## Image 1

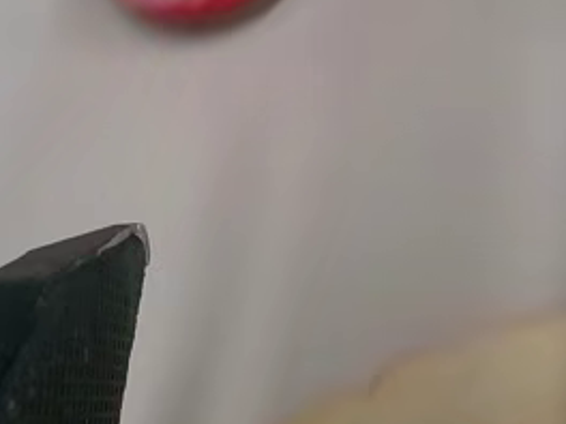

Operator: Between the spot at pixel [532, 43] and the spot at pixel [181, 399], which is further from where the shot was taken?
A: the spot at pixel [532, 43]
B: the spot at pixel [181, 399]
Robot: A: the spot at pixel [532, 43]
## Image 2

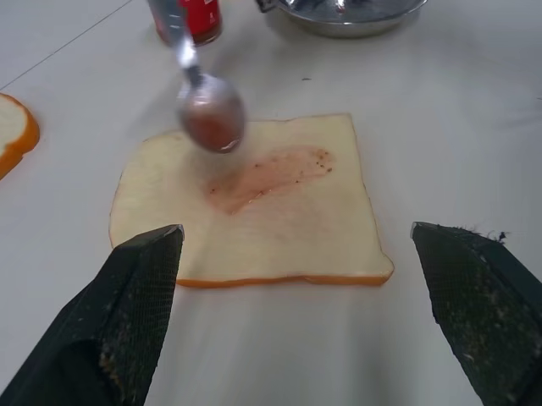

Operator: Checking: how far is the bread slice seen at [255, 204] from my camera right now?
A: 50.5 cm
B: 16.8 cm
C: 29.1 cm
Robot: B: 16.8 cm
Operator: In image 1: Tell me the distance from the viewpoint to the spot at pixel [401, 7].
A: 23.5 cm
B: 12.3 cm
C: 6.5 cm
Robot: A: 23.5 cm
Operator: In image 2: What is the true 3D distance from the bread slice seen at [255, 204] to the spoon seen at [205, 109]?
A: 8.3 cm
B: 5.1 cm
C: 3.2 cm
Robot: B: 5.1 cm
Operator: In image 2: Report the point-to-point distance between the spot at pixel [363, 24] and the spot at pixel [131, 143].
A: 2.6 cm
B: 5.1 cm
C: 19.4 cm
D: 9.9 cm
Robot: C: 19.4 cm
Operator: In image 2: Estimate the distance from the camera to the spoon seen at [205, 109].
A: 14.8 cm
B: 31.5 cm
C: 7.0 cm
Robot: A: 14.8 cm
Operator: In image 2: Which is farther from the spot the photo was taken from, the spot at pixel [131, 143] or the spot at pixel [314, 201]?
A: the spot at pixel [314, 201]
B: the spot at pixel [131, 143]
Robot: B: the spot at pixel [131, 143]
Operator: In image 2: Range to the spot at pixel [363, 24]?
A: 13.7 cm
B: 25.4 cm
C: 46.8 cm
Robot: B: 25.4 cm
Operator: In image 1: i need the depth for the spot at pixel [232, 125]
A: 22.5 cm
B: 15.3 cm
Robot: A: 22.5 cm
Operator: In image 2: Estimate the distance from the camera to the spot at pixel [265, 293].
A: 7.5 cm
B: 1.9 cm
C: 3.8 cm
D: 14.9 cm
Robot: D: 14.9 cm
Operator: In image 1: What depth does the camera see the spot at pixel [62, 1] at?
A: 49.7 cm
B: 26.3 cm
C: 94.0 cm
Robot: B: 26.3 cm
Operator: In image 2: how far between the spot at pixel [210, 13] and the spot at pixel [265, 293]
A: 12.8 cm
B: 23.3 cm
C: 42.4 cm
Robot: B: 23.3 cm
